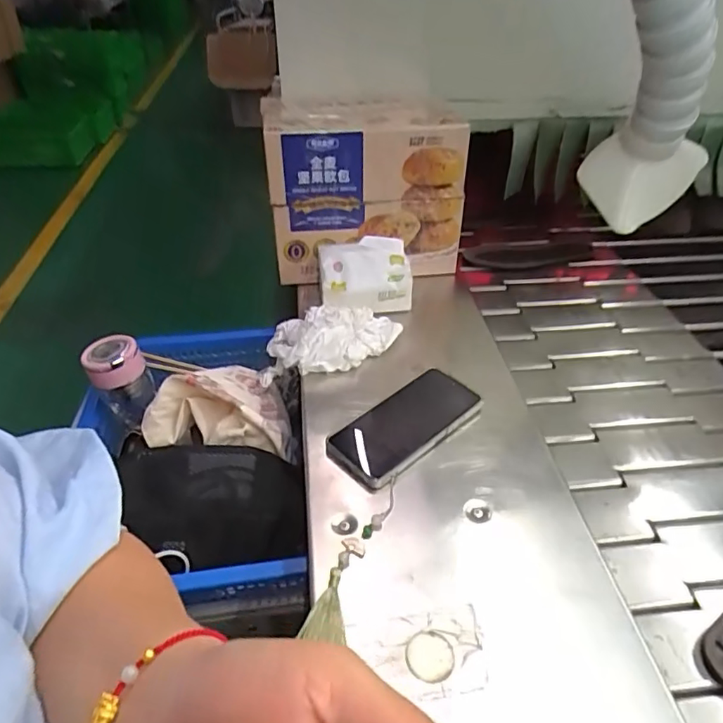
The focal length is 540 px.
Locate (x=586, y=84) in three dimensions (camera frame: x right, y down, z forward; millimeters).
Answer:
(334, -413, 806)

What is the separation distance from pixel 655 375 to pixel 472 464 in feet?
1.13

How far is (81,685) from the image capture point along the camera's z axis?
0.727ft

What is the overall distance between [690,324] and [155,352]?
80.2cm

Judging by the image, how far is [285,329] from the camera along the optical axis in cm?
67.4

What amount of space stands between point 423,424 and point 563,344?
1.069 feet

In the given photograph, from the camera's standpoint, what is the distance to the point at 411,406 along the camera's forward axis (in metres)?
0.59

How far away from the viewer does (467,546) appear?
479 mm

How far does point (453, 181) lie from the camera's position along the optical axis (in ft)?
2.42

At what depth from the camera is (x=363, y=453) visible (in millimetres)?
533

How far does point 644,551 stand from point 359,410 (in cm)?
30.9

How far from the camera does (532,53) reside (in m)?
0.68

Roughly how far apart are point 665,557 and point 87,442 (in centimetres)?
50.6

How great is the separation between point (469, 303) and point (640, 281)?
320 mm

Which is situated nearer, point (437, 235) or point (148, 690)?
point (148, 690)

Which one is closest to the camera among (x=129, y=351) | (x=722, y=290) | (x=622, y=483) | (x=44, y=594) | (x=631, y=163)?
(x=44, y=594)

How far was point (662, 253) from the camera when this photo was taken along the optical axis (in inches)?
39.74

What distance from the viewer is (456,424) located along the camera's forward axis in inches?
22.52

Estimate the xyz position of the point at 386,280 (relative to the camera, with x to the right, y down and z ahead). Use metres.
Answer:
(0.033, -0.107, 0.717)

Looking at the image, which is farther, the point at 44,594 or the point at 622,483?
the point at 622,483

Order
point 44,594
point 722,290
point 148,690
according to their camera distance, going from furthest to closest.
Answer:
point 722,290 → point 44,594 → point 148,690

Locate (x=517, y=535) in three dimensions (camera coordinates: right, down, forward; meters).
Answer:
(0.139, 0.154, 0.481)

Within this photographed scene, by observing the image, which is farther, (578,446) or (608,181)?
(608,181)
